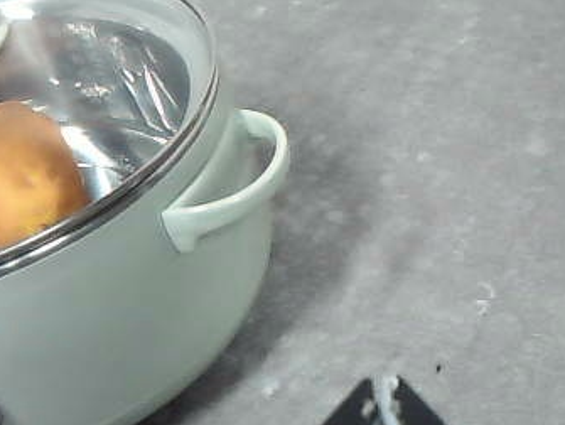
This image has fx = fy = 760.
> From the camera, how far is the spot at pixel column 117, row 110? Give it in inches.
17.8 in.
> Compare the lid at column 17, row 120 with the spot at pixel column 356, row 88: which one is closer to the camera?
The lid at column 17, row 120.
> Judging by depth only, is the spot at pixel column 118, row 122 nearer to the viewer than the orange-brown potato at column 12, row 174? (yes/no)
No.
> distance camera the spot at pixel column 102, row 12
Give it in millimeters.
431 mm.
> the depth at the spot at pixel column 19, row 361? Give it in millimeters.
311 mm.
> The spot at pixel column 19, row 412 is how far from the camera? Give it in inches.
12.8 in.
